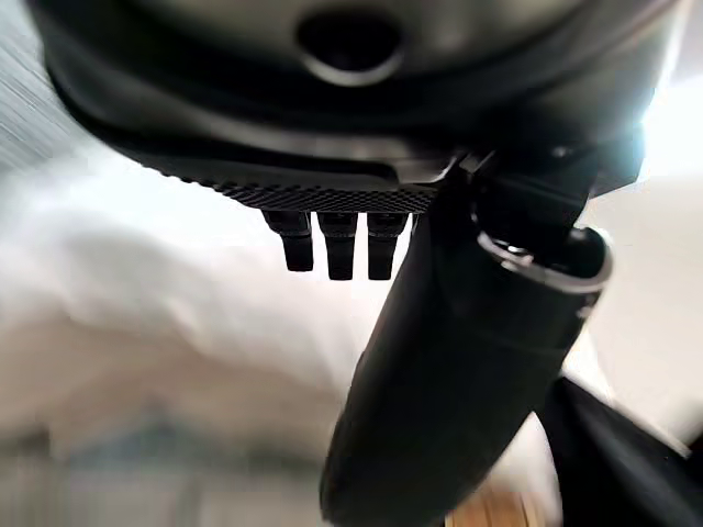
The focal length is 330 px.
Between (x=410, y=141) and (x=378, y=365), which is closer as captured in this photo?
(x=410, y=141)

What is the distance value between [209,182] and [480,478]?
0.098 m

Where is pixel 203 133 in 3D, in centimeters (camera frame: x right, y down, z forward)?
(-3.0, -2.6, 6.0)

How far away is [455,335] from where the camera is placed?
6.6cm

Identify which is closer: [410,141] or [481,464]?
[410,141]

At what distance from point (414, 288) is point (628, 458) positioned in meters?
0.163

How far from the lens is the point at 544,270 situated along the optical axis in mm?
59

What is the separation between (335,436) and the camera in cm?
10.2

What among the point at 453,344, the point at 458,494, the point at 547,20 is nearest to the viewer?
the point at 547,20

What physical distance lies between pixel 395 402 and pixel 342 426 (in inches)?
1.08

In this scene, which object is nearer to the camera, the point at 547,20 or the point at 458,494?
the point at 547,20

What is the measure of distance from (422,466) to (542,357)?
1.67 inches

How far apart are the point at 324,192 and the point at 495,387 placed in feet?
0.195

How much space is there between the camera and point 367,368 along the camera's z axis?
8.6 centimetres

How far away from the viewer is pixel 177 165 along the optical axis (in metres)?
0.067

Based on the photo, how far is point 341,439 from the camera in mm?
96

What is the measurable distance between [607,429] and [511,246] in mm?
157

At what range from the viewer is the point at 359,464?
91mm

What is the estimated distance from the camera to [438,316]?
0.218 ft

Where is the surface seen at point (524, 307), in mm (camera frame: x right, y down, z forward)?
(29, 6, 61)

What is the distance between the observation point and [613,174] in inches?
2.52

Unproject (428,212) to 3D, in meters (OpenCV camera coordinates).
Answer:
(0.013, -0.014, 0.071)

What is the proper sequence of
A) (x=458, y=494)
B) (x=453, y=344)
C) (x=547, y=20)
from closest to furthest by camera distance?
1. (x=547, y=20)
2. (x=453, y=344)
3. (x=458, y=494)
